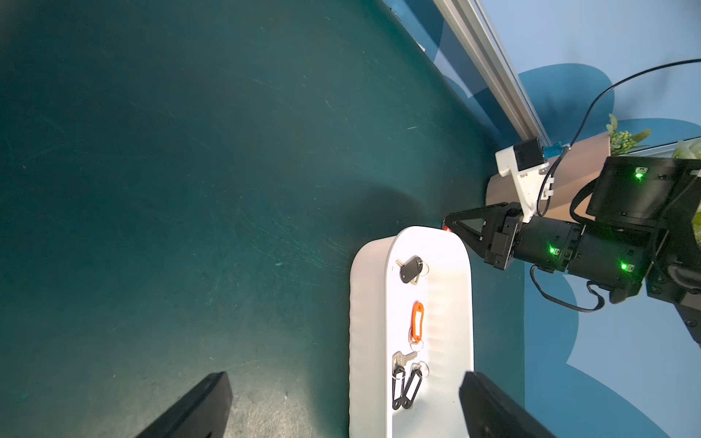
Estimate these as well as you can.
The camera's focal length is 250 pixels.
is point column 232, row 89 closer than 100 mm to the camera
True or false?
False.
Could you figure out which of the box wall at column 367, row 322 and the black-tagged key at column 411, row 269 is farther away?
The black-tagged key.
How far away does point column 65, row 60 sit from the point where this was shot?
136 mm.
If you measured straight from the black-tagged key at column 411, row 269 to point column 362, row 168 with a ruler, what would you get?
136 mm.
